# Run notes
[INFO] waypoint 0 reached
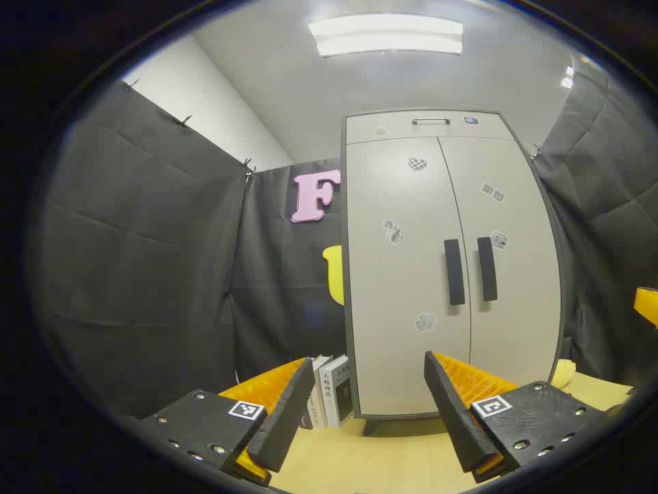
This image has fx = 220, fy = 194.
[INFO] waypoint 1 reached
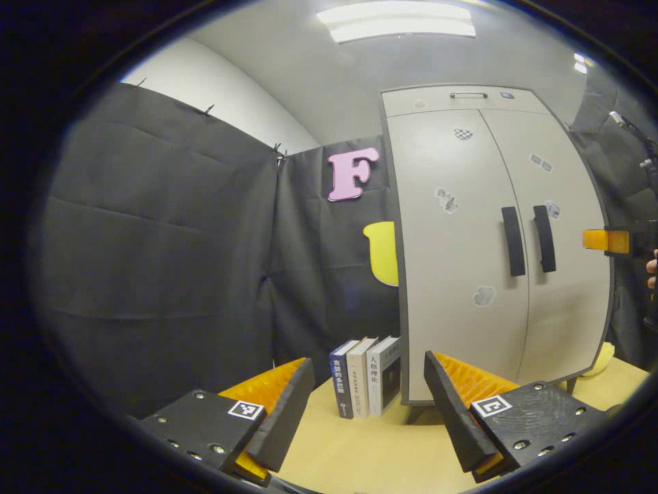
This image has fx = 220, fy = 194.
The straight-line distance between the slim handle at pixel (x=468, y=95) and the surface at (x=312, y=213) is 95.5 cm.
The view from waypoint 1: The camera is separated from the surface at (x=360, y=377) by 48.2 cm.
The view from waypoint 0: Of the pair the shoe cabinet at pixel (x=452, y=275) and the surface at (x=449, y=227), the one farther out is the surface at (x=449, y=227).
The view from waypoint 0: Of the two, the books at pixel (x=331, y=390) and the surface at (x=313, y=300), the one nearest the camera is the books at pixel (x=331, y=390).
